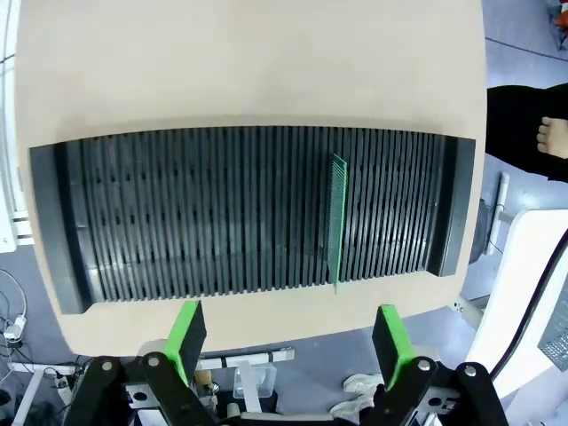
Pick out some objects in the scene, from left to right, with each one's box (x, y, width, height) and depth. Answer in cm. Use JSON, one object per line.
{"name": "white table", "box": [15, 0, 471, 356], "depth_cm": 25.6}
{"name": "black slotted rack", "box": [32, 126, 443, 186], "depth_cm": 30.3}
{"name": "clear plastic container", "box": [233, 364, 44, 34], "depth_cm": 153.5}
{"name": "white shoe", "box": [329, 394, 45, 30], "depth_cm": 181.4}
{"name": "white shoe", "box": [343, 374, 41, 23], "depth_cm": 172.6}
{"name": "white table", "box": [467, 209, 101, 189], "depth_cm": 48.7}

